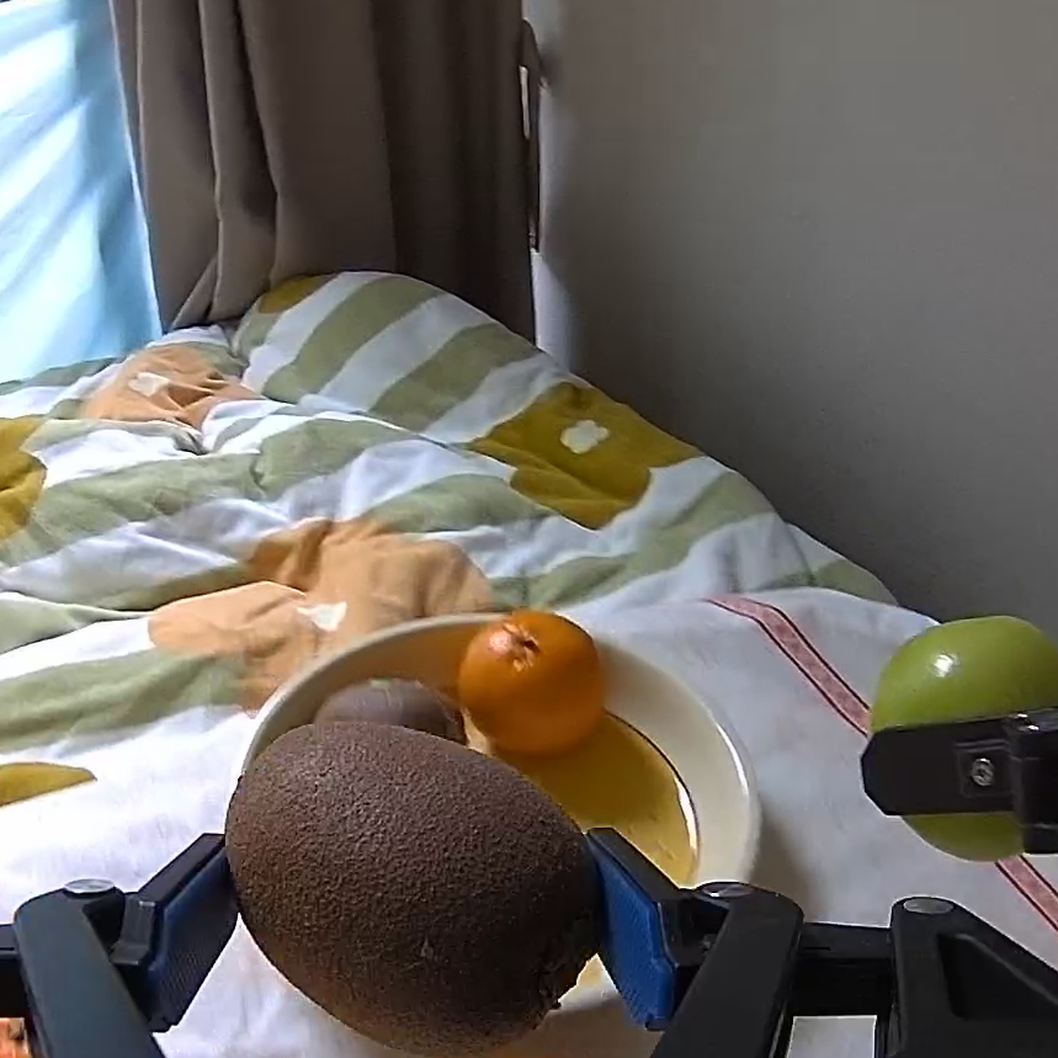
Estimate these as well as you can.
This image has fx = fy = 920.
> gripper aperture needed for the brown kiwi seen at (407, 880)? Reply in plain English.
Maybe 0.057 meters.
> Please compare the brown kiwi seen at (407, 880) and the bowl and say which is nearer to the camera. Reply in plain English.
Pretty sure it's the brown kiwi.
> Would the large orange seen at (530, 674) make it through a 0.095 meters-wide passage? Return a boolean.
True
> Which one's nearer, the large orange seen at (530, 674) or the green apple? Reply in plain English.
It's the green apple.
